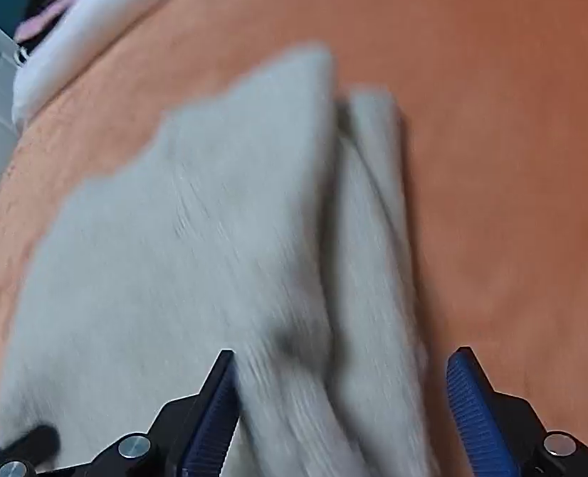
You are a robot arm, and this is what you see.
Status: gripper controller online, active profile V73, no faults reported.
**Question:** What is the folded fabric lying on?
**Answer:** The folded fabric is lying on an orange-brown surface.

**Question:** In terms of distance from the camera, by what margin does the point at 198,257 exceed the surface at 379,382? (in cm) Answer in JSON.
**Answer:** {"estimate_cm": 4.2}

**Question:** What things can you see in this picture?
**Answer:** I can see a folded light grey cloth, an orange-brown surface, dark gripper fingers with blue parts, and some white and dark material in the top left corner.

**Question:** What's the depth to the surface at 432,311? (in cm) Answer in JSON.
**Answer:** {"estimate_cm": 17.6}

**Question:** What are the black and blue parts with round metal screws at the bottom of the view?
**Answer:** They look like the fingers of the gripper.

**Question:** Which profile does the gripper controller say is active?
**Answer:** The active profile is V73.

